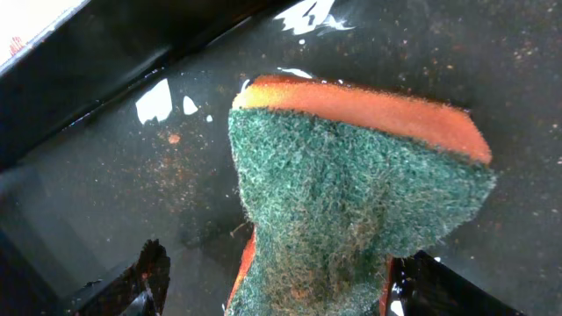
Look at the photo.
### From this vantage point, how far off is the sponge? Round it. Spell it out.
six centimetres

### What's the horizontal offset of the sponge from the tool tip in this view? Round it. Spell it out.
two centimetres right

